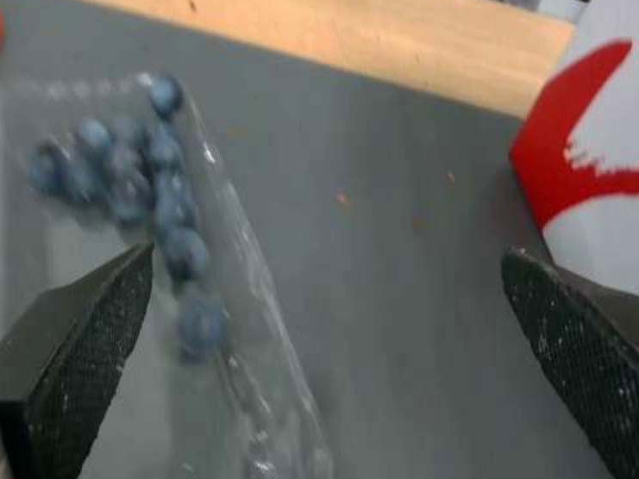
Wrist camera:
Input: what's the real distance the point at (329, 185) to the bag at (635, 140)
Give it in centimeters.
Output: about 15.7 cm
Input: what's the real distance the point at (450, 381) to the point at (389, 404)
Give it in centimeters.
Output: about 3.6 cm
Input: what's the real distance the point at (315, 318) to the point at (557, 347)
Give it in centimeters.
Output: about 12.3 cm
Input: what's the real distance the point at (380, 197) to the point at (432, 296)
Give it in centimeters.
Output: about 6.2 cm
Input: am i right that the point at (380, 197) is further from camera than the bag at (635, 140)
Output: yes
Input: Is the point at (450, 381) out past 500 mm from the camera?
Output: no
